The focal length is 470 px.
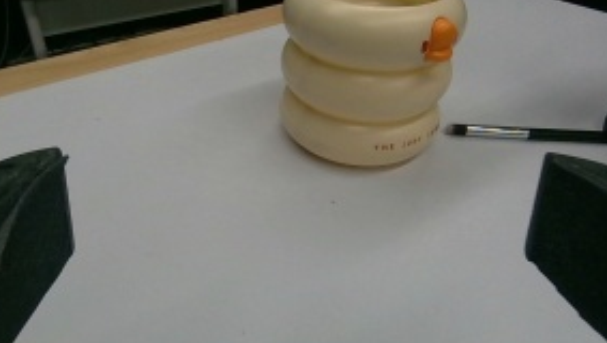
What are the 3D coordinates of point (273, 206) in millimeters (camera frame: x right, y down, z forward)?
(-17, 20, 262)

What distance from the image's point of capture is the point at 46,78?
1.299 feet

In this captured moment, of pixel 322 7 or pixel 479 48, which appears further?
pixel 479 48

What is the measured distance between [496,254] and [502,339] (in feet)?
0.162

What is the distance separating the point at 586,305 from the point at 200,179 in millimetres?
221

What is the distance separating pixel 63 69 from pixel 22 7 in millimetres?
1238

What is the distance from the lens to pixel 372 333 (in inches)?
8.09

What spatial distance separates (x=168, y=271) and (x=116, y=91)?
0.190m

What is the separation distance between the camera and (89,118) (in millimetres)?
319

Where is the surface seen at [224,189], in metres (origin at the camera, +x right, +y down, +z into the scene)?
(-0.047, 0.011, 0.271)

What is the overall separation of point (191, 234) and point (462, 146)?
0.187m

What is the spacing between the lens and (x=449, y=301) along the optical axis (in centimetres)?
22.2

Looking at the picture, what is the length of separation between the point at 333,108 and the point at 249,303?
0.382 ft

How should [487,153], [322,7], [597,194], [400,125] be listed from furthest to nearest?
[487,153], [400,125], [322,7], [597,194]

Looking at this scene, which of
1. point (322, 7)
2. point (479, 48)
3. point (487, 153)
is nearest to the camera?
point (322, 7)

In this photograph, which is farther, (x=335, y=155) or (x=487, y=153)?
(x=487, y=153)

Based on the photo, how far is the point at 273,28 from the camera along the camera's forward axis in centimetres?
46.8

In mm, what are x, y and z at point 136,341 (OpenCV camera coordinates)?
(-70, 71, 192)

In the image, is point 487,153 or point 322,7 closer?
point 322,7

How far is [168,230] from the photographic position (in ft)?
0.794

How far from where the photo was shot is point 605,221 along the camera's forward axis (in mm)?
80

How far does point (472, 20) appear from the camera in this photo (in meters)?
0.505

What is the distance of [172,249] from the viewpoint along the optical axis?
0.761 ft
